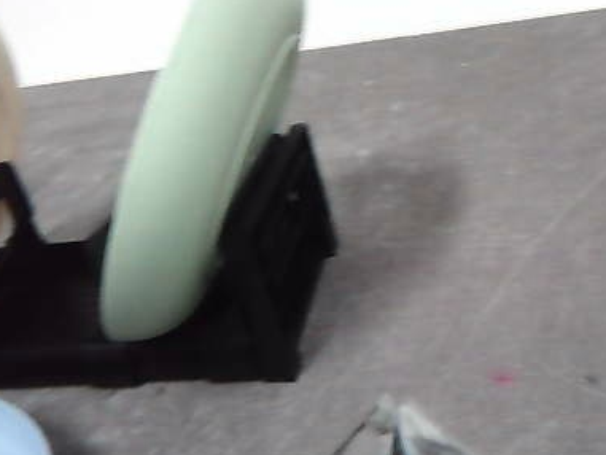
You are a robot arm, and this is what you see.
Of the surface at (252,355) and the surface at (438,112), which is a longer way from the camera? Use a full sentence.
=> Given the surface at (252,355) and the surface at (438,112), the farther one from the lens is the surface at (438,112).
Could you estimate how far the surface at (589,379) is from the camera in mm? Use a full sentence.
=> The distance between the lens and the surface at (589,379) is 281 millimeters.
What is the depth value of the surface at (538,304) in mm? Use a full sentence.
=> Looking through the camera, the surface at (538,304) is about 330 millimeters away.
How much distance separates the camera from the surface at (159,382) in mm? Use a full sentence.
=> The camera sees the surface at (159,382) at a depth of 351 millimeters.
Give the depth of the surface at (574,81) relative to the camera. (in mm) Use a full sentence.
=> Seen from the camera, the surface at (574,81) lies at a depth of 550 millimeters.
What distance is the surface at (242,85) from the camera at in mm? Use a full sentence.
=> Relative to the camera, the surface at (242,85) sits at a depth of 263 millimeters.
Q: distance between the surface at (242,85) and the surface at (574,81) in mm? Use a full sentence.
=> The distance from the surface at (242,85) to the surface at (574,81) is 375 millimeters.
